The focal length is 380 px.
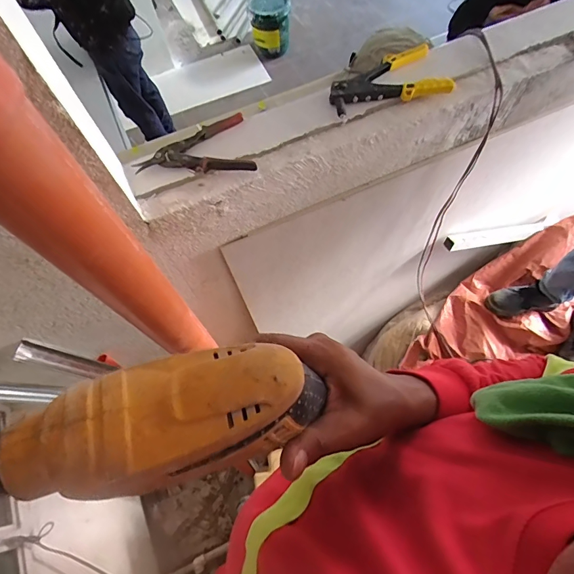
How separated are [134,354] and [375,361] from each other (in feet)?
2.877

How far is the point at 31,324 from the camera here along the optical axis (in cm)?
81.9

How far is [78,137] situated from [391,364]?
119.7cm

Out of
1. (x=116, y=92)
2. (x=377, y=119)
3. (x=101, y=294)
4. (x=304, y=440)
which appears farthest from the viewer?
(x=116, y=92)

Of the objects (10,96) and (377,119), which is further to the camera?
(377,119)

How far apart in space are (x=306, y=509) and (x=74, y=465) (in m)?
0.183

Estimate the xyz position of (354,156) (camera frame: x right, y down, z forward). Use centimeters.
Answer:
(14.2, -27.3, 79.5)

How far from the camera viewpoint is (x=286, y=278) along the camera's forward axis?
111.9cm

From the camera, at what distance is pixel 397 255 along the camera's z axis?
1239mm

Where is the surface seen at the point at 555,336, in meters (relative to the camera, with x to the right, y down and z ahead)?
(0.938, 0.173, 1.328)

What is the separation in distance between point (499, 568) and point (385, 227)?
3.162 ft

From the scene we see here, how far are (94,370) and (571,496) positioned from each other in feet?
3.425

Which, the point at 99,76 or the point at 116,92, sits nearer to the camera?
the point at 99,76

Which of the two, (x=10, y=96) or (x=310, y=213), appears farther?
(x=310, y=213)

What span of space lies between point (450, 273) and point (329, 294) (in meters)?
0.513

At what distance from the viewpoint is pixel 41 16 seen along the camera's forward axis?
5.410 ft

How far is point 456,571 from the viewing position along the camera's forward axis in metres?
0.171

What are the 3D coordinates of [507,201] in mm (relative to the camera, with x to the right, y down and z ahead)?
(752, -290, 1297)

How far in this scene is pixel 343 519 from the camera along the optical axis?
0.247 m

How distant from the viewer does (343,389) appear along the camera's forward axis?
253 millimetres

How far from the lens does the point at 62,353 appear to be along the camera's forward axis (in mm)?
930

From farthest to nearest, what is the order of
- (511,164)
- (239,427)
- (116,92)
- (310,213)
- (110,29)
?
(116,92)
(110,29)
(511,164)
(310,213)
(239,427)

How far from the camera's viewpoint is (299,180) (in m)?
0.786
